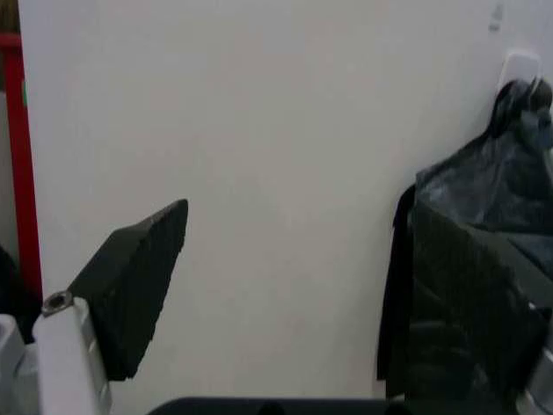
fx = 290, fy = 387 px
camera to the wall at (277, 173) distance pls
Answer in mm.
467
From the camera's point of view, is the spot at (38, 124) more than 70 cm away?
Nope.
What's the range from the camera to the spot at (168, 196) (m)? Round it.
0.47
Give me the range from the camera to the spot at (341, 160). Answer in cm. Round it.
46
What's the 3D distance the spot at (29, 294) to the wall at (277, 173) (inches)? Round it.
24
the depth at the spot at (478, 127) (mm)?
453
